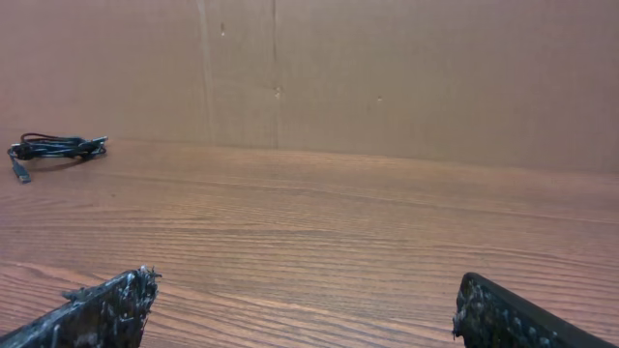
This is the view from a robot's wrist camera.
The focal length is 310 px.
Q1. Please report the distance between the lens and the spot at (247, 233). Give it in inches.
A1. Approximately 16 in

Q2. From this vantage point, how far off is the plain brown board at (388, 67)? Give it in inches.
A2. Approximately 21 in

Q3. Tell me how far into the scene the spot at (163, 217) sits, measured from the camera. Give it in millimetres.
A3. Approximately 431 mm

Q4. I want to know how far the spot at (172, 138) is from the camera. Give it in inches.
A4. Approximately 27 in

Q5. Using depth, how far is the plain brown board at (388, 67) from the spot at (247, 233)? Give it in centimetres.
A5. Approximately 37 cm

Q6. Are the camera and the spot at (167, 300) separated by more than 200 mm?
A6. Yes

